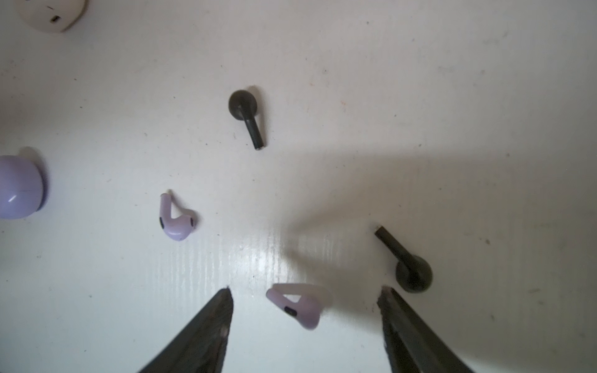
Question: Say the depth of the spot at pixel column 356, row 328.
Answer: 11.5 cm

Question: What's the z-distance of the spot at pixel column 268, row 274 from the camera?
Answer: 12.7 cm

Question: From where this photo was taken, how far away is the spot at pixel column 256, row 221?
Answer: 12.7 cm

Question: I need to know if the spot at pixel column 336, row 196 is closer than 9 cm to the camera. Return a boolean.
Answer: false

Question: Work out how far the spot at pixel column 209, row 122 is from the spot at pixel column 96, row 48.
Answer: 11.5 cm

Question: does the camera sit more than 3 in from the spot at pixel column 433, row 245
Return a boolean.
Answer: true

